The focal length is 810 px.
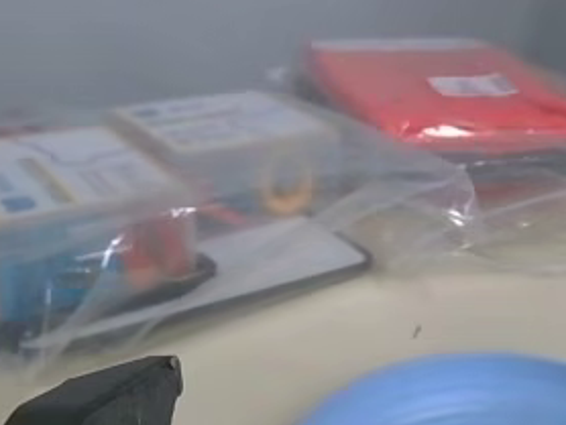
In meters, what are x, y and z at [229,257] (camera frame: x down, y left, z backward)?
(0.025, 0.028, -0.440)

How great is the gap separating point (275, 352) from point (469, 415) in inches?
4.00

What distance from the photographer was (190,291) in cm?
41.3

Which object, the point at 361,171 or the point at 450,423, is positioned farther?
the point at 361,171

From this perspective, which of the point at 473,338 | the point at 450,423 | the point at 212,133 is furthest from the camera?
the point at 212,133

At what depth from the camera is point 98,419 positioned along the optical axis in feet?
0.256

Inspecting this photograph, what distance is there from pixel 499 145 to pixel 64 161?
27.1 centimetres

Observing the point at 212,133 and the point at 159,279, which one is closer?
the point at 159,279

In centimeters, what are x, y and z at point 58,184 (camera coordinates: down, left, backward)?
(-1.3, 11.0, -41.8)

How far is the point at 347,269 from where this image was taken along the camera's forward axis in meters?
0.449

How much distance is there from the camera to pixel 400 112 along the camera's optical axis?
53.1 centimetres

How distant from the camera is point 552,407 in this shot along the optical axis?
1.089 ft

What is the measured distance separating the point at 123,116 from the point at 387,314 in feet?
0.702

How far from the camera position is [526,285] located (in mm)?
445

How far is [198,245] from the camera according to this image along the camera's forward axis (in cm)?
42.7

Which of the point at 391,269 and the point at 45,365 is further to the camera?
the point at 391,269

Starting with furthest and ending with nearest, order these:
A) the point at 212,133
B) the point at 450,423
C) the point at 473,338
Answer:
the point at 212,133 → the point at 473,338 → the point at 450,423

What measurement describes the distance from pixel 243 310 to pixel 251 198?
2.63 inches

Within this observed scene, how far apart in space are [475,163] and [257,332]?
0.193 m

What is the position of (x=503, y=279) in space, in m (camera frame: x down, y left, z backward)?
(0.038, -0.127, -0.451)

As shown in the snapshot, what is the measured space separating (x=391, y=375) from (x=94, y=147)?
0.225 m

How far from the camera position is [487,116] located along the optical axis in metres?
0.534

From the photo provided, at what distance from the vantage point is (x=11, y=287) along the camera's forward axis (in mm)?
377
